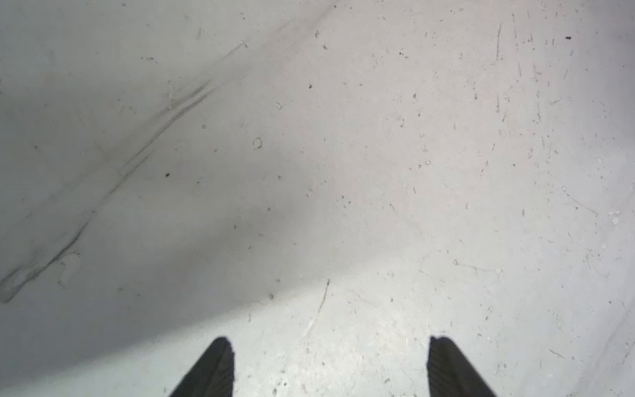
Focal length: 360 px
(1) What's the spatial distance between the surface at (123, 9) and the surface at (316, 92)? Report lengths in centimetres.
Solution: About 7.9 cm.
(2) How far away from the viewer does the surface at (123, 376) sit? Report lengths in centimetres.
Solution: About 14.0 cm.
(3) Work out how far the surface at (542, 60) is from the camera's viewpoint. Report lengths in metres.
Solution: About 0.198 m.
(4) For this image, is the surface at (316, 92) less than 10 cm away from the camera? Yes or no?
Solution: No.
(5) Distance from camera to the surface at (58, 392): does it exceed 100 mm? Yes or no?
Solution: Yes.
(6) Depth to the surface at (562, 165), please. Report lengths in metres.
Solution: About 0.204 m.
